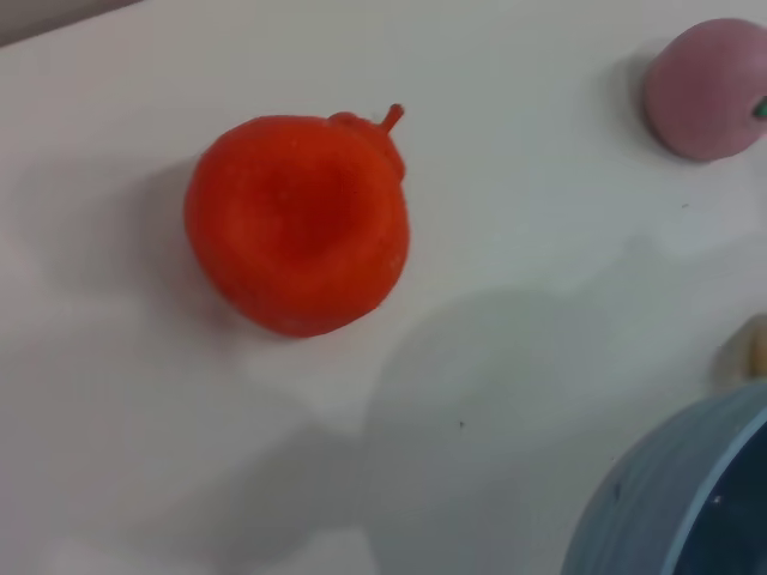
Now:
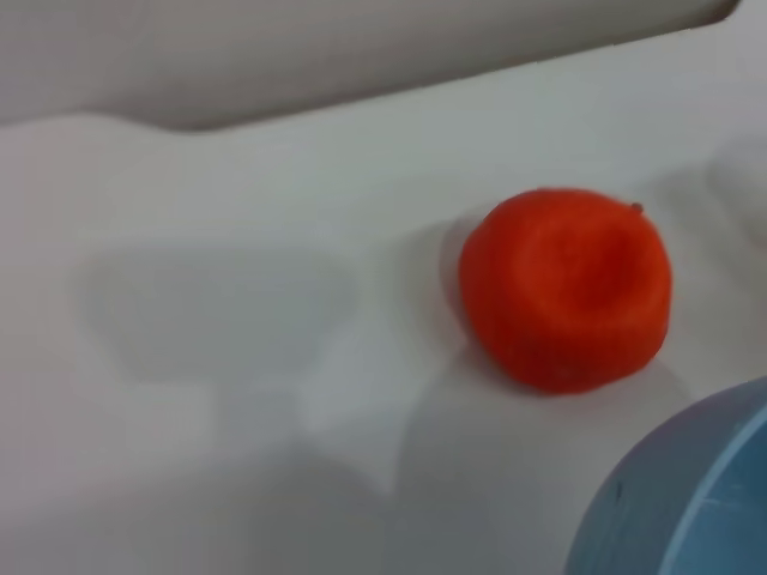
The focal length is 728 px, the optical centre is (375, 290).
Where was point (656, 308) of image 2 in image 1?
[379, 243]
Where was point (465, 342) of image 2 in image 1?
[213, 300]
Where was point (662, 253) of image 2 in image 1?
[383, 181]
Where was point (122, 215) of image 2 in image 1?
out of view
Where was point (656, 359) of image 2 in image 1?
[421, 281]
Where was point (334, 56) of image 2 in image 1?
out of view
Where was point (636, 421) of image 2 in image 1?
[403, 349]
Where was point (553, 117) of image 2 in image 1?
[295, 30]
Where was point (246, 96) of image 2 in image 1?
out of view
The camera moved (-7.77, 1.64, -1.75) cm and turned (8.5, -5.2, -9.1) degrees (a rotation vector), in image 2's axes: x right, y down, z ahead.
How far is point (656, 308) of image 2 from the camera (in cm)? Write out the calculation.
Same point in image 1: (379, 243)
Lens distortion: small
Corrected for the turn = (379, 243) rotated by (-8.5, 5.2, 9.1) degrees = (444, 357)
Disparity in x = 444 - 656 = -212 px
Pixels from centre = 444 - 375 = 69 px
Depth = (focal length × move right - pixels from centre × move ahead) / disparity = (728 × (-7.77) - 69 × (-1.75)) / (-212) = (-5656.56 - (-120.75)) / (-212) = -5535.81 / (-212) = 26.1 cm
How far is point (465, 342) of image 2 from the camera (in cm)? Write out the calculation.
Same point in image 1: (213, 300)
Lens distortion: small
Corrected for the turn = (213, 300) rotated by (-8.5, 5.2, 9.1) degrees = (272, 387)
Disparity in x = 272 - 465 = -193 px
Pixels from centre = 272 - 375 = -103 px
Depth = (focal length × move right - pixels from centre × move ahead) / disparity = (728 × (-7.77) - (-103) × (-1.75)) / (-193) = (-5656.56 - 180.25) / (-193) = -5836.81 / (-193) = 30.2 cm
